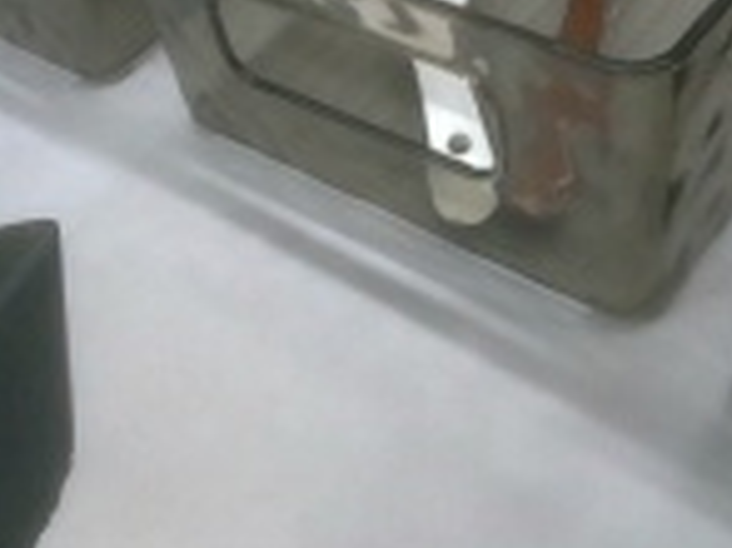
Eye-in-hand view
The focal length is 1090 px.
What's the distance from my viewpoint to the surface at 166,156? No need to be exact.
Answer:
It's roughly 12 inches from the lens.
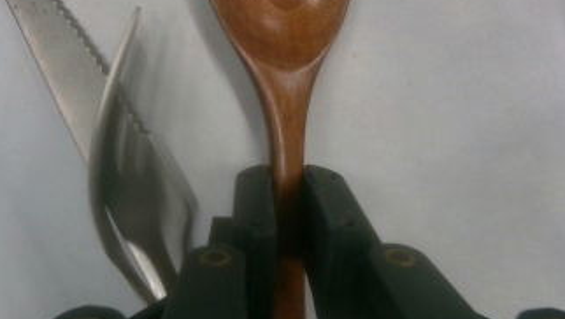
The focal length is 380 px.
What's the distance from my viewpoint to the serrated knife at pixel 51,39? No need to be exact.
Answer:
It's roughly 4 inches from the lens.
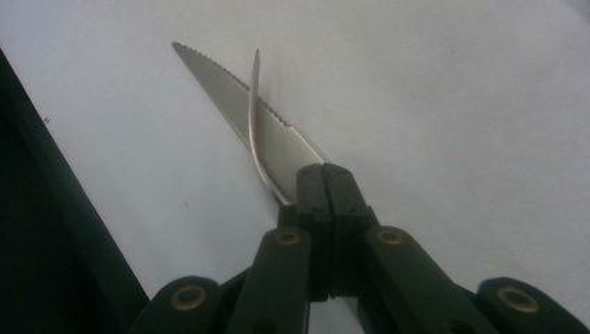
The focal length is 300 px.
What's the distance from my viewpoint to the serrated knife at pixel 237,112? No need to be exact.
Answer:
It's roughly 5 inches from the lens.
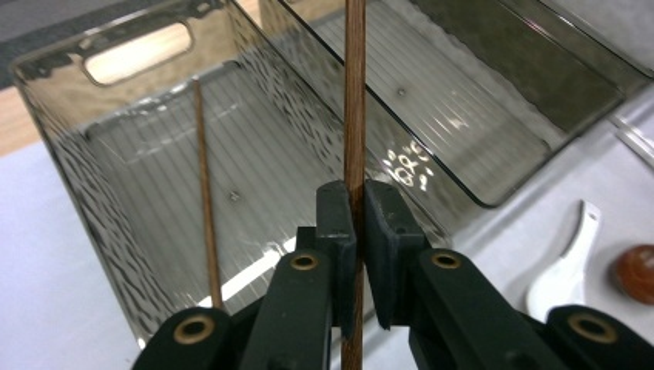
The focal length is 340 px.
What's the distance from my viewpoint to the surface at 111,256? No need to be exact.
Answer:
It's roughly 7 inches from the lens.
